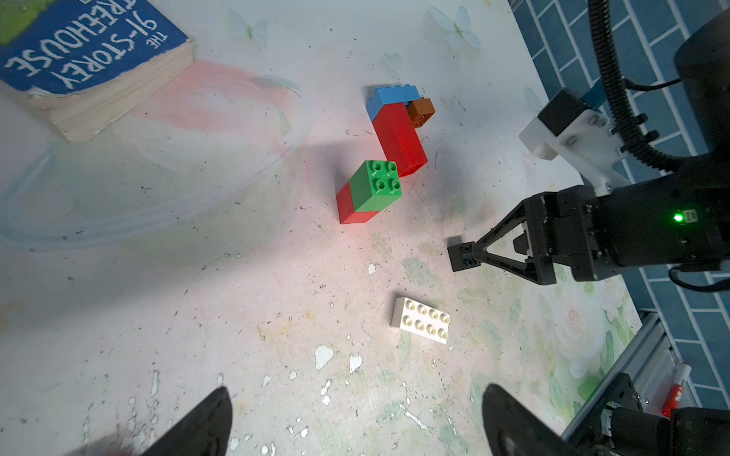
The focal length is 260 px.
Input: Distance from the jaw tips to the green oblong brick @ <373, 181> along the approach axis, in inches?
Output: 6.2in.
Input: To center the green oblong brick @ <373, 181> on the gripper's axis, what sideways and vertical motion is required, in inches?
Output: Shift 0.6in to the right and 1.3in up.
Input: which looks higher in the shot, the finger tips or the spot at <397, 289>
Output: In the shot, the spot at <397, 289> appears higher than the finger tips.
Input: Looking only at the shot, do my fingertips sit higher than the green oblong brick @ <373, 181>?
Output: No.
